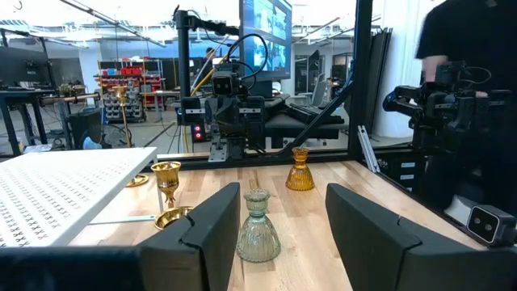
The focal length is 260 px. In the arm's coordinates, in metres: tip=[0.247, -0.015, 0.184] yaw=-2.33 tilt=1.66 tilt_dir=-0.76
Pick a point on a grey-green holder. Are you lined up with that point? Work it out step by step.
Grey-green holder: pixel (257, 237)
Going straight down, the gripper lands: below the picture
Offset right in the picture ~ -0.019 m
Offset up in the picture ~ 0.238 m
Picture right, in the arm's axes = (cos(yaw), sin(yaw)) = (cos(-2.33), sin(-2.33)) = (-0.688, -0.725)
Picture up, in the arm's axes = (-sin(yaw), cos(yaw)) = (0.725, -0.688)
Move = offset right * picture right + offset up * picture up = -0.019 * (-0.688, -0.725) + 0.238 * (0.725, -0.688) = (0.186, -0.150) m
New position = tip + move = (0.247, -0.015) + (0.186, -0.150) = (0.433, -0.165) m
Length of the move = sqrt(0.186**2 + (-0.150)**2) = 0.239 m
Lined up (within 0.02 m)? 0.239 >= 0.02, so no
